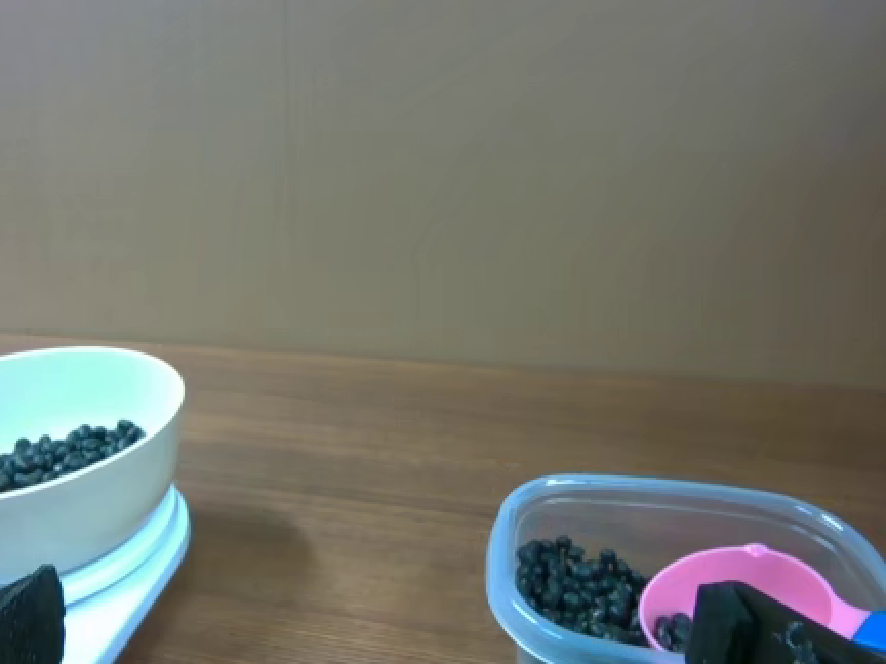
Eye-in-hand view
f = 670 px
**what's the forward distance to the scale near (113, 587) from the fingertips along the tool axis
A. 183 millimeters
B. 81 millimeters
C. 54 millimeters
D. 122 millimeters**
A

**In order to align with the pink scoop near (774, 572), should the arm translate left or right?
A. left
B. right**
B

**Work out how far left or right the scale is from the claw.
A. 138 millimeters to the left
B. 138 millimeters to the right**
A

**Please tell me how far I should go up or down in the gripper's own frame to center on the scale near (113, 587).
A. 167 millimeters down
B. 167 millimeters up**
A

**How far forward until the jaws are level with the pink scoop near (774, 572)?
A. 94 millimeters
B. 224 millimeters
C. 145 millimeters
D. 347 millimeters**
C

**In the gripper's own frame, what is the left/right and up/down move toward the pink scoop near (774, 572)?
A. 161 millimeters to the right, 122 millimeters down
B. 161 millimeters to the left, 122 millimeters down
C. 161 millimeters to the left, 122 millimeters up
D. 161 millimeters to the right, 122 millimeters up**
A

